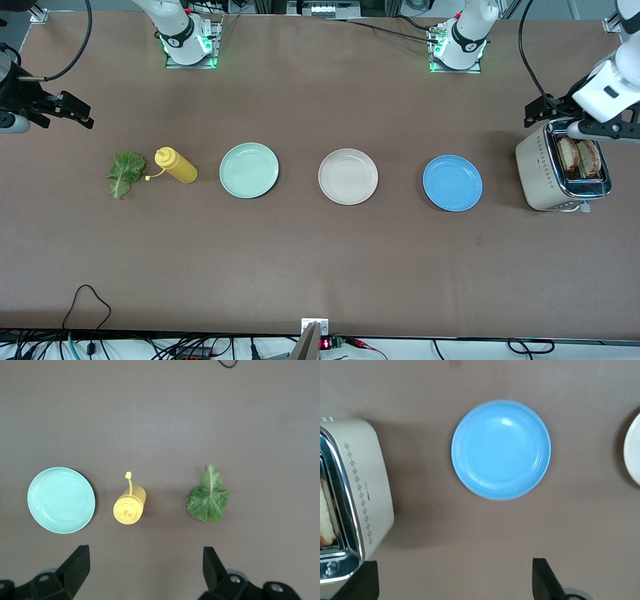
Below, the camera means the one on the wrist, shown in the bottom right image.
Prompt: Break down the path from the hand to the toaster at (367,480) into its three gripper-frame parts.
Response: Left by 17 centimeters, then up by 1 centimeter, then forward by 28 centimeters

Prompt: Is the blue plate at (501,450) beyond where the jaws end up after a 20 centimeters advance along their pointing direction?
Response: Yes

Prompt: If the gripper were to line up with the blue plate at (501,450), would it shift left or right?
Response: Right

